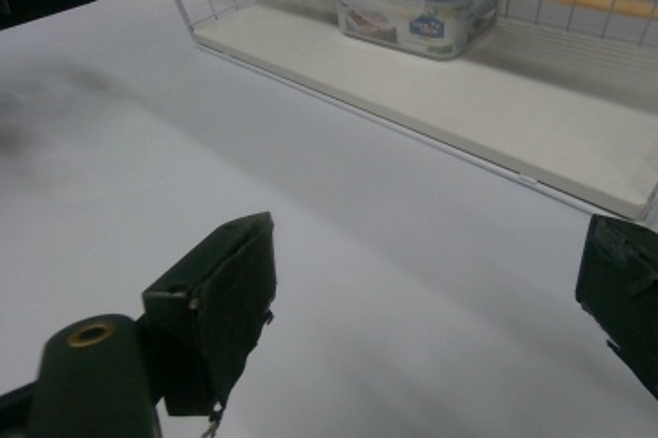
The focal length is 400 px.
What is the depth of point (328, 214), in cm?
21.4
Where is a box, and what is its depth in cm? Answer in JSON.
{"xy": [428, 28], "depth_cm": 26.8}
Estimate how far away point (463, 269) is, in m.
0.183
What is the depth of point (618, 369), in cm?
14.7
